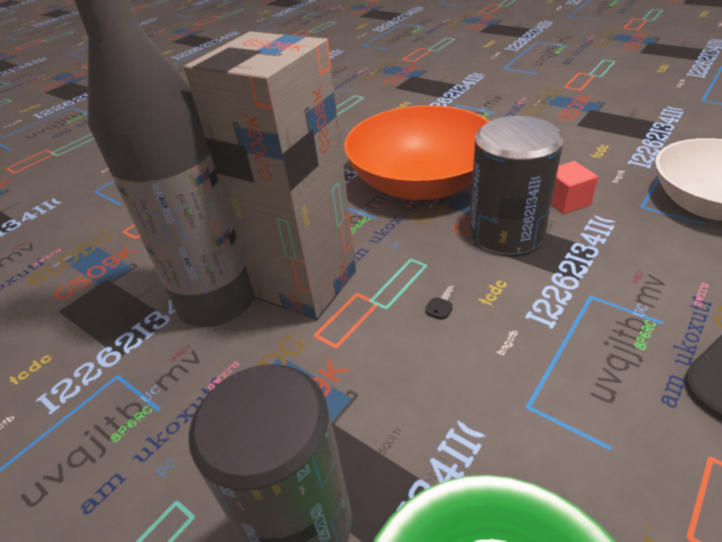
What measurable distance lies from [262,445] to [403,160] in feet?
1.533

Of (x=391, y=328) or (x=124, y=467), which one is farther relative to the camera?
(x=391, y=328)

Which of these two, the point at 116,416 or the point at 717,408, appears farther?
the point at 116,416

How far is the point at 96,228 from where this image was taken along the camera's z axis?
58.8 centimetres

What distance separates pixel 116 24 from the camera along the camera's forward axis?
1.022 ft

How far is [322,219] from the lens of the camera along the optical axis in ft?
1.345

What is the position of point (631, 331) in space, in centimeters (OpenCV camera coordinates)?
(21.6, 4.9, 41.1)

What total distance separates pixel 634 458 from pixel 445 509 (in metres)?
0.132

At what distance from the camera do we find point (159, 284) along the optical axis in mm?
505

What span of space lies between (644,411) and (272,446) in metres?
0.272

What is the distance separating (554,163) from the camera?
43.4 cm

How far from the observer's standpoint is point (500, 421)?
0.362m

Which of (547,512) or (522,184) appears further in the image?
(522,184)

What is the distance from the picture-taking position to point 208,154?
0.377 metres

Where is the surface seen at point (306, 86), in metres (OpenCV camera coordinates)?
(-0.037, -0.124, 0.344)

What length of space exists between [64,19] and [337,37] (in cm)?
79.3

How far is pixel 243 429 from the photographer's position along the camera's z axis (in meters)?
0.235
